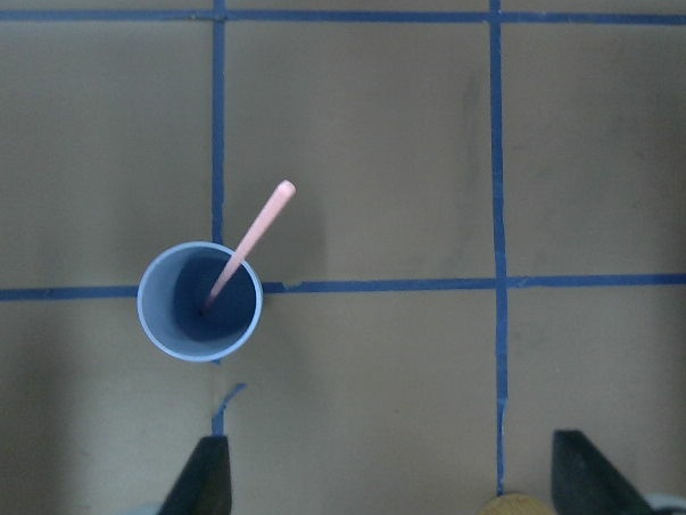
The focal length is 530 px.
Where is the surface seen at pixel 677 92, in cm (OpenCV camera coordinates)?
(30.1, -14.9, 47.0)

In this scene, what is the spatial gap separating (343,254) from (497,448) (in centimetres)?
21.5

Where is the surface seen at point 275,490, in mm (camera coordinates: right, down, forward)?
(-56, 196, 447)

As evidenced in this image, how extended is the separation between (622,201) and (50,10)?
52.1 centimetres

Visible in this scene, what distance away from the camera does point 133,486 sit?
1.451 ft

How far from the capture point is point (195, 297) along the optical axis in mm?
445

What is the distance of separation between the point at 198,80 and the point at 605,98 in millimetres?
357

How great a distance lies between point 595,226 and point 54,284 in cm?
46.6

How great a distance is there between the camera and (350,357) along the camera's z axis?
45.2cm

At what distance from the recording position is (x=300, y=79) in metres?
0.455

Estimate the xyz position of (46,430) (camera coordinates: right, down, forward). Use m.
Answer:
(-0.246, 0.143, 0.440)

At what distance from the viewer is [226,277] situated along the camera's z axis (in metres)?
0.360

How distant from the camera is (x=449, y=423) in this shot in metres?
0.455

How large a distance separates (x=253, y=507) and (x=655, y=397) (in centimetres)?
36.2

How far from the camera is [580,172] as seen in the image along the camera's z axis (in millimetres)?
464

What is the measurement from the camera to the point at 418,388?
45.4 cm

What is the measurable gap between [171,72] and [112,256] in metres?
0.164

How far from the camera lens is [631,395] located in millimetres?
463
